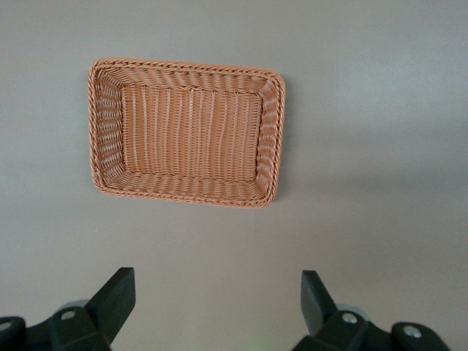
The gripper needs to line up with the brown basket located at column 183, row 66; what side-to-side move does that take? 3.1 inches left
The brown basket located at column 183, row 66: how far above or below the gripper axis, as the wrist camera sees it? 8.9 inches up
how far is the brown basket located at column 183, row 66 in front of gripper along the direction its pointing 13.4 inches
